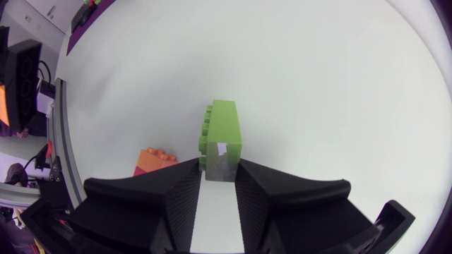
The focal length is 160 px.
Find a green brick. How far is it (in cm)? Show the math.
Position in the image: (220, 138)
Edges: (199, 139), (242, 142)
Size in pixels = √((242 - 199)² + (142 - 139)²) = 43 px
Actual size ≈ 2.9 cm
Distance = focal length × actual size / size in pixels = 160 × 2.9 / 43 = 10.8 cm
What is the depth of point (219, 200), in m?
0.15
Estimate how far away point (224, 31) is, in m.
0.20
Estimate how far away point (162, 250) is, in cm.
3.6
